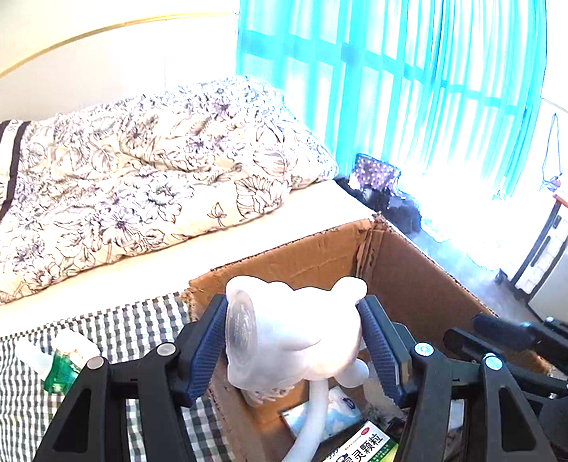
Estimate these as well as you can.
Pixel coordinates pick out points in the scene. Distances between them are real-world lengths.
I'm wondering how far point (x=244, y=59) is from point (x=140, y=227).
43.0 inches
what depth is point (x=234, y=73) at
40.9 inches
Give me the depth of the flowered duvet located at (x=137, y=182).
19.7 inches
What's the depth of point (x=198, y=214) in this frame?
18.0 inches
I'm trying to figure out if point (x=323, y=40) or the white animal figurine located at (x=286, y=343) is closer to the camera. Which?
the white animal figurine located at (x=286, y=343)
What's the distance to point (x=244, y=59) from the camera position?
42.9 inches
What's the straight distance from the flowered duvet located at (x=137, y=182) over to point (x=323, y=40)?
50.4 inches
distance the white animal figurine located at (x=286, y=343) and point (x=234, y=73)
49.7 inches
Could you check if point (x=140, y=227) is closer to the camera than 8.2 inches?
no
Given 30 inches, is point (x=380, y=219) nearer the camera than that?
yes
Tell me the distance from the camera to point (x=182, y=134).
23.1 inches
